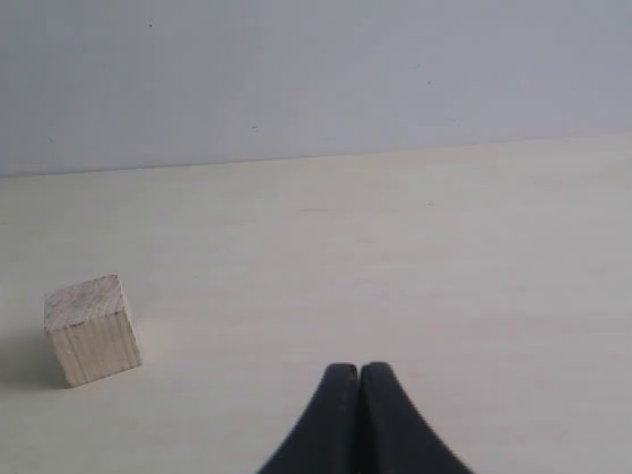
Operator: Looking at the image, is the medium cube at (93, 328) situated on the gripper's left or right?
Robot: left
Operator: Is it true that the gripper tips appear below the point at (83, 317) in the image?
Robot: yes
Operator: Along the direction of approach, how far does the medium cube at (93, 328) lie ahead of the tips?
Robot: 230 mm
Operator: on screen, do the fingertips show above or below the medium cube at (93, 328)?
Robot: below
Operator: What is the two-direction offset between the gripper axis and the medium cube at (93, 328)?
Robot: 169 mm to the left, 104 mm down
